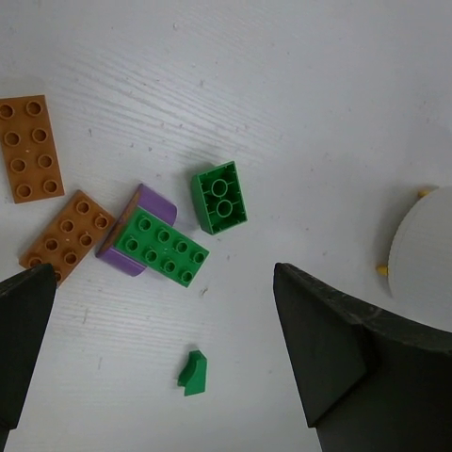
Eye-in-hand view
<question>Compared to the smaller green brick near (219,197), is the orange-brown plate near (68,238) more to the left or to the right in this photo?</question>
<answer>Left</answer>
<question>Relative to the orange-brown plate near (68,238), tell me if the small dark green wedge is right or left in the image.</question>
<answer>Right</answer>
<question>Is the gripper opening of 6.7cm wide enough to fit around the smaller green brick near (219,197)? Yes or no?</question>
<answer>Yes</answer>
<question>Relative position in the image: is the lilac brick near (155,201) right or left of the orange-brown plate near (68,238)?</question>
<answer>Right</answer>
